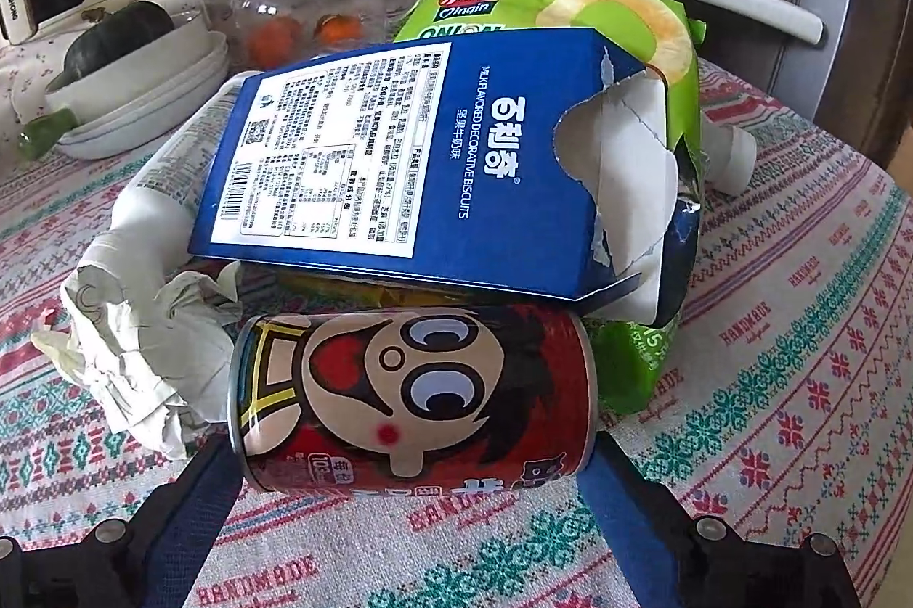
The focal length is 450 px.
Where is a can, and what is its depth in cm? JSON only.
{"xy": [426, 399], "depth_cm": 9.5}
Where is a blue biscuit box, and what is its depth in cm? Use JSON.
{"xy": [402, 163], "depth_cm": 13.3}
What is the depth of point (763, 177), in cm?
21.9
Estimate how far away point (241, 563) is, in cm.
11.4
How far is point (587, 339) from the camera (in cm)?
10.2
